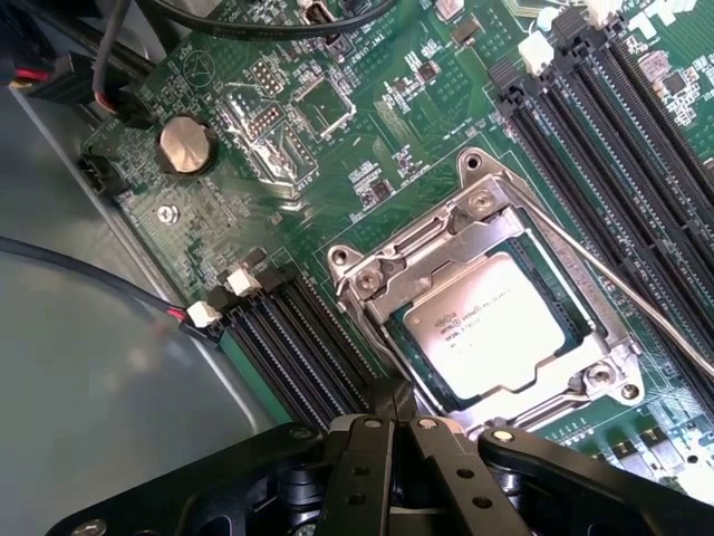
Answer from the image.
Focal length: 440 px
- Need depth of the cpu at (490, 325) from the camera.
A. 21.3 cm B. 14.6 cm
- B
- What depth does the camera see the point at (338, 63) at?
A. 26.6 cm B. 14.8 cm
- B
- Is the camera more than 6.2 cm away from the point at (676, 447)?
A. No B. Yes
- B
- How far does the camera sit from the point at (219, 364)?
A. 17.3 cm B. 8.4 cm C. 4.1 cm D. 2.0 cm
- A
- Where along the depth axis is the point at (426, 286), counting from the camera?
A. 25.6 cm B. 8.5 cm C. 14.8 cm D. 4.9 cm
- C
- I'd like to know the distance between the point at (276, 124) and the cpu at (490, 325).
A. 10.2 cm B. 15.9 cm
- A
